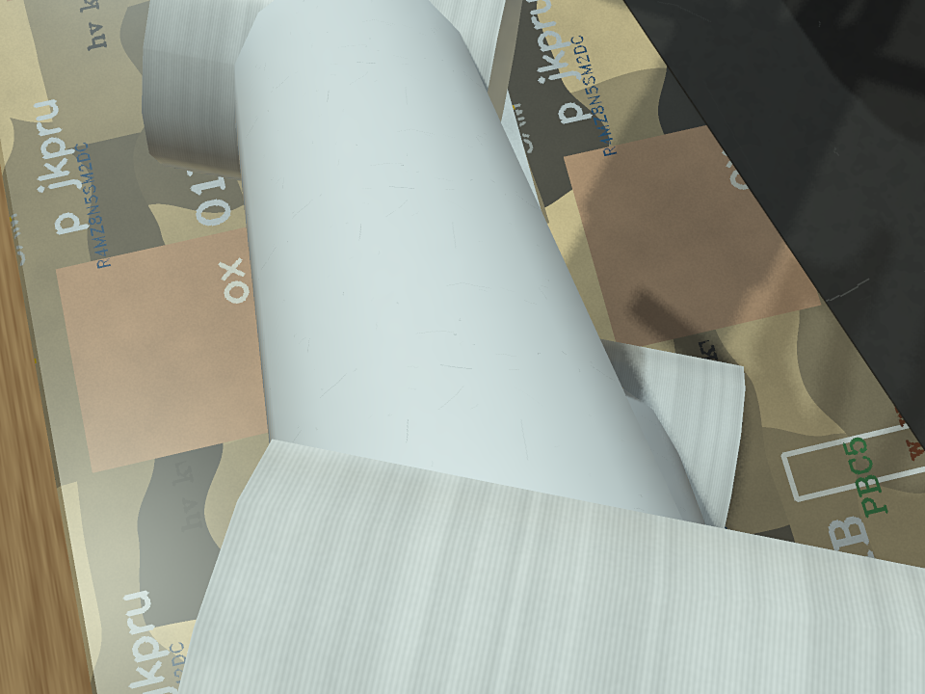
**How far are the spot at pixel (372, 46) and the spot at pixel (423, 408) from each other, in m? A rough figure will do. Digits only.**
0.13

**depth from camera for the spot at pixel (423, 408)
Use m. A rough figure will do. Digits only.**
0.23

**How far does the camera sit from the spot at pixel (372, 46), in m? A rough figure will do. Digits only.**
0.34

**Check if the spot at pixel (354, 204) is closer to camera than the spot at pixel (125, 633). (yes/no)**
yes

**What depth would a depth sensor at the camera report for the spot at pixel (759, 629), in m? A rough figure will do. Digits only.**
0.18

